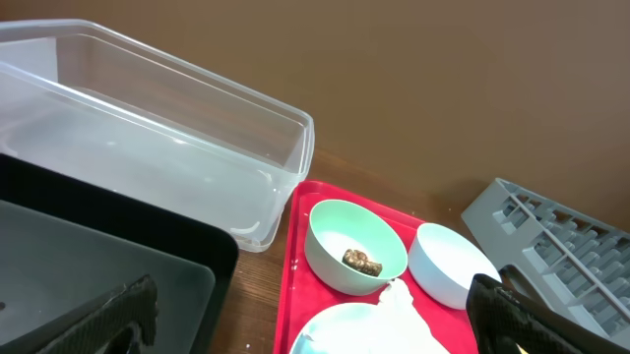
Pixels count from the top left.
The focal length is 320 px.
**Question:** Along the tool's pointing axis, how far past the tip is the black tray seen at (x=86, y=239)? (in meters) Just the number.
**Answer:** 0.145

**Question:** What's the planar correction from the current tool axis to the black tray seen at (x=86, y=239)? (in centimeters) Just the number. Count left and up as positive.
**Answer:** (19.3, -9.2)

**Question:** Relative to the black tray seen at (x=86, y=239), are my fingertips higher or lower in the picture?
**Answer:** lower

